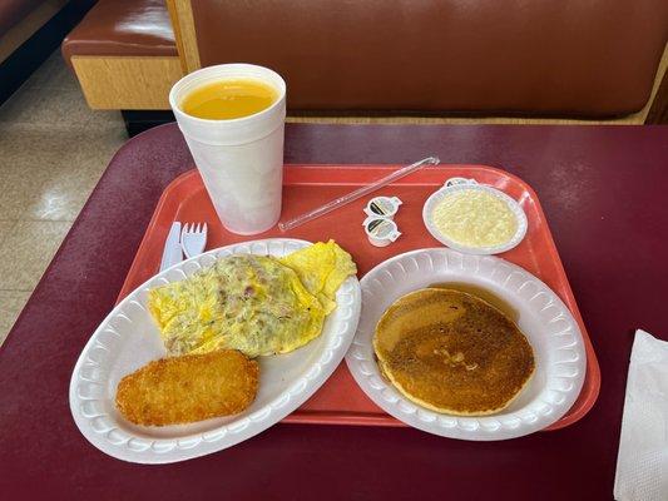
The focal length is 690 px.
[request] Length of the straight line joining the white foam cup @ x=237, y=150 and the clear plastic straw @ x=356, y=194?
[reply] 0.189 metres
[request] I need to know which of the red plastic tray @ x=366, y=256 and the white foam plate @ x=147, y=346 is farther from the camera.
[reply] the red plastic tray
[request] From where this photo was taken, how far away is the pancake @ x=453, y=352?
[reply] 0.627 metres
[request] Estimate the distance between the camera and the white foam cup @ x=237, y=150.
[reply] 0.661 metres
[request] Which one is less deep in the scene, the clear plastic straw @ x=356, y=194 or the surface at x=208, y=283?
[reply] the surface at x=208, y=283
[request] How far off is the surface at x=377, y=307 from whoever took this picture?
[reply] 0.675 metres
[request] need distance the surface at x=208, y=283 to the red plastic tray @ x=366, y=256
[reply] 0.177 metres
